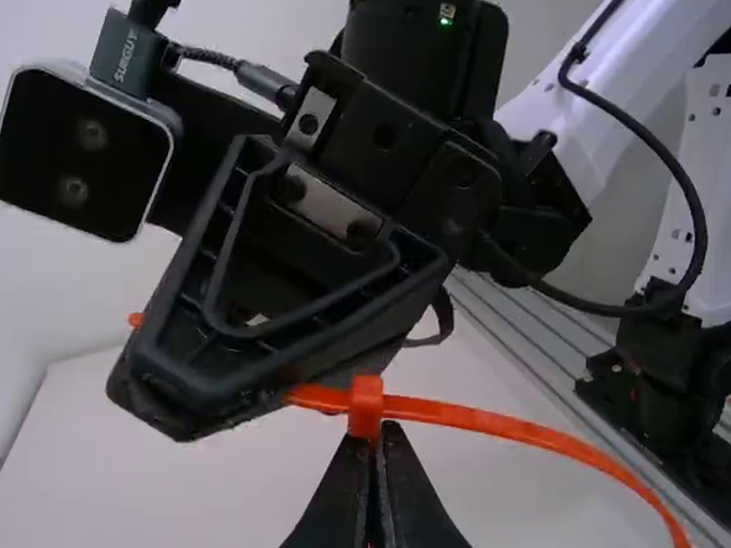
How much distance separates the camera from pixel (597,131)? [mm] 246 millimetres
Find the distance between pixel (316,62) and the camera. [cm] 14.1 centimetres
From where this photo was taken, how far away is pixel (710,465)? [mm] 421 millimetres
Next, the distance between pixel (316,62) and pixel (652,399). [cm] 44.0 centimetres
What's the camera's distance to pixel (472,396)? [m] 0.614 metres
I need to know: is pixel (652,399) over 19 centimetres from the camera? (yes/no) yes
